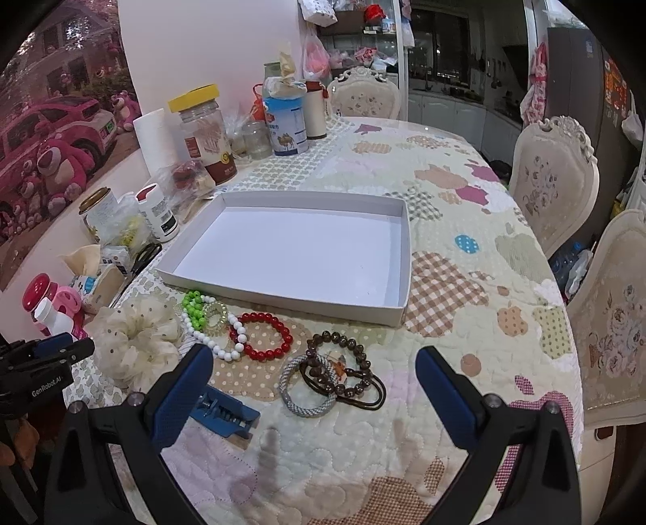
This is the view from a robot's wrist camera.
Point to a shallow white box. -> x=282, y=303
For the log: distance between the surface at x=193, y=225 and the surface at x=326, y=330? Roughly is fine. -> Roughly 29 centimetres
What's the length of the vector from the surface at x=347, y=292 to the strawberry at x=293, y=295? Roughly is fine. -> I can't spot any strawberry.
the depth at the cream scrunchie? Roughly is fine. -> Roughly 21 centimetres
